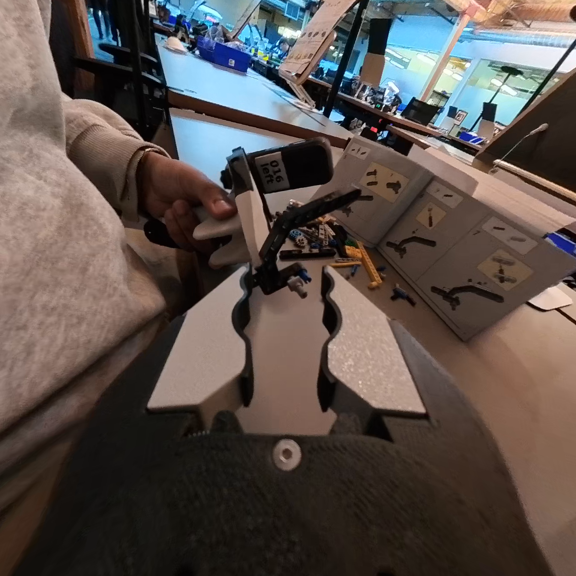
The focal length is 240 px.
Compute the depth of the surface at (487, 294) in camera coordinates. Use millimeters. 276 millimeters
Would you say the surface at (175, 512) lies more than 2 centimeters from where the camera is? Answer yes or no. yes
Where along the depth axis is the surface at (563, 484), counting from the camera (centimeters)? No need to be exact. 20 centimeters
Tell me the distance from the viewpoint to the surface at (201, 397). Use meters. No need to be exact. 0.06 meters
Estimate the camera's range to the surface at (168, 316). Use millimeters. 245 millimeters
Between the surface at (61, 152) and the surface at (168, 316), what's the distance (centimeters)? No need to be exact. 15 centimeters
